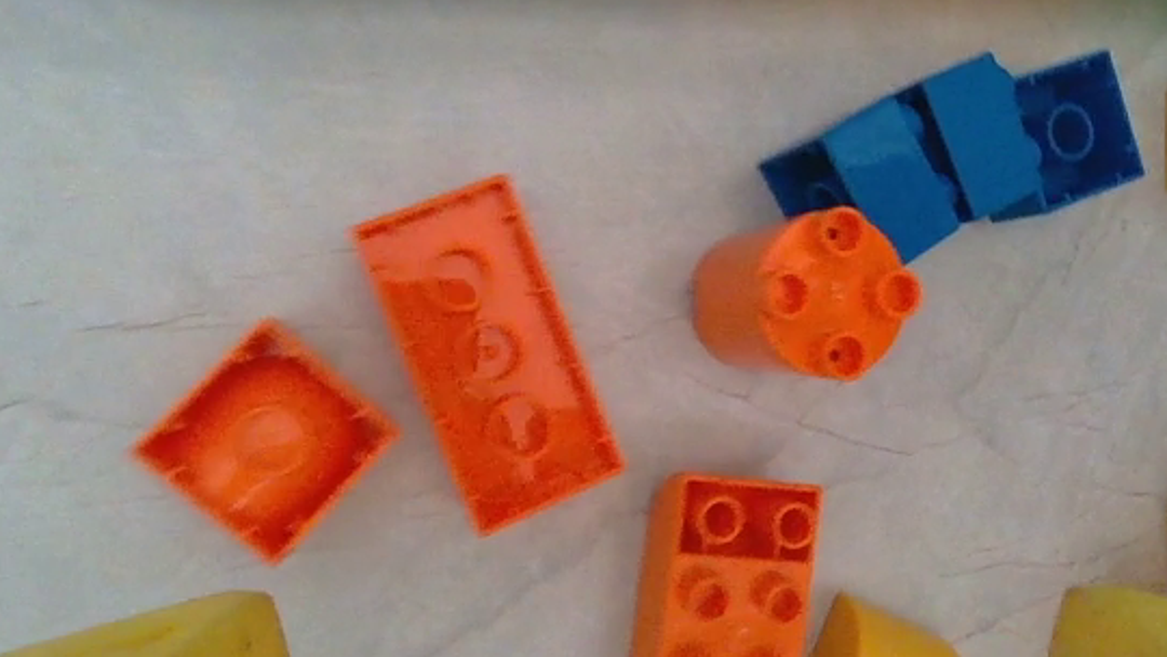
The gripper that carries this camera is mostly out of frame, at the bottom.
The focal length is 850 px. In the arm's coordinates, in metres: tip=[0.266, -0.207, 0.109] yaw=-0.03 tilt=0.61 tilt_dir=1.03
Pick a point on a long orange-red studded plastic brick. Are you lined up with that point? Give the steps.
Long orange-red studded plastic brick: pixel (727, 625)
Spot straight below the gripper: (536, 519)
Offset right in the image: about 0.037 m
Offset up in the image: about -0.023 m
Image right, in the arm's axes = (cos(yaw), sin(yaw)) = (cos(-0.03), sin(-0.03)) = (1.000, -0.030)
Image up, in the arm's axes = (-sin(yaw), cos(yaw)) = (0.030, 1.000)
Move = offset right * image right + offset up * image up = 0.037 * (1.000, -0.030) + (-0.023) * (0.030, 1.000) = (0.036, -0.024) m
Goal = tip + move = (0.266, -0.207) + (0.036, -0.024) = (0.302, -0.231) m
Length of the move = sqrt(0.036^2 + (-0.024)^2) = 0.043 m
Lined up (within 0.02 m)? 0.043 >= 0.02, so no
